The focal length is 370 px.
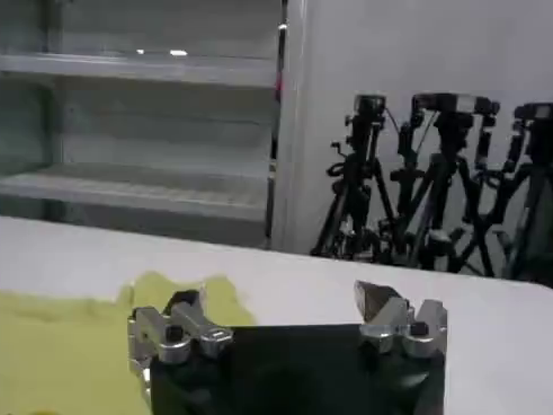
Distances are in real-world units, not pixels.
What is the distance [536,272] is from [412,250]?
348mm

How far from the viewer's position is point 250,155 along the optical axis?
1.395m

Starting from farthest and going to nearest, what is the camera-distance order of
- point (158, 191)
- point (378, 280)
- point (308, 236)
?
point (308, 236), point (158, 191), point (378, 280)

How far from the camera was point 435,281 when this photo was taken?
1.663ft

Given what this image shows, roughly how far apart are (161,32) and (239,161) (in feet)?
1.792

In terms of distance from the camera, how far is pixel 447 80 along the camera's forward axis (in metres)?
1.440

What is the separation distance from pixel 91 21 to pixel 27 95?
1.164ft

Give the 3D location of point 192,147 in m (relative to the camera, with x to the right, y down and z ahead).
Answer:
(-0.319, -0.226, 1.413)

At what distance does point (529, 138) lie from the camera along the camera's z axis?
1.121 meters

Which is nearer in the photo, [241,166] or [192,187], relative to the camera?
[192,187]

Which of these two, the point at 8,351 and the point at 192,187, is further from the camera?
the point at 192,187

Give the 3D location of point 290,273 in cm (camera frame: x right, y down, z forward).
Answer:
(1.8, 8.8, 49.8)

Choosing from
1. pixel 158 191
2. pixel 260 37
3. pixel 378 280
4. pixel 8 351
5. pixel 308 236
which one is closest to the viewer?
pixel 8 351

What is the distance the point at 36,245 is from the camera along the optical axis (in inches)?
20.79

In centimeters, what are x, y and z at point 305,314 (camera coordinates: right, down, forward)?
(3.2, 11.5, 40.0)

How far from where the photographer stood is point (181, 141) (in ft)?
4.634

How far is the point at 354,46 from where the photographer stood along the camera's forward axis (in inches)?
56.26

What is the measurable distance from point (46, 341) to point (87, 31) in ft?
4.603

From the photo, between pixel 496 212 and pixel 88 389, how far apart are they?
1.312 meters

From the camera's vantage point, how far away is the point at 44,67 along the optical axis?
103.7 centimetres

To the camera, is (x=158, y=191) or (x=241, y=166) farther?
(x=241, y=166)

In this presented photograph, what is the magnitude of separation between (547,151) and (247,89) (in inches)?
38.02

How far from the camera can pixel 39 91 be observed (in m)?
1.368
